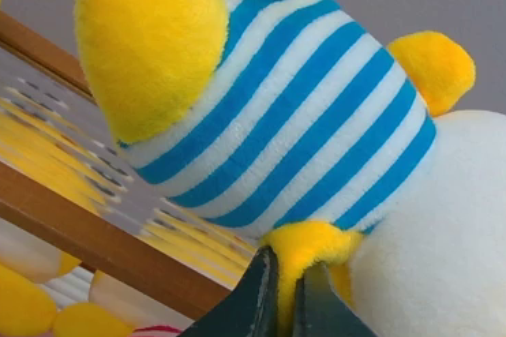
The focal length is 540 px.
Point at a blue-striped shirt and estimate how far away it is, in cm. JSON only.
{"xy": [310, 126], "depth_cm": 13.1}
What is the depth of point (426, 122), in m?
0.152
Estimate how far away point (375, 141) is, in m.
0.137
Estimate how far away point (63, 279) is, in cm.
31.0
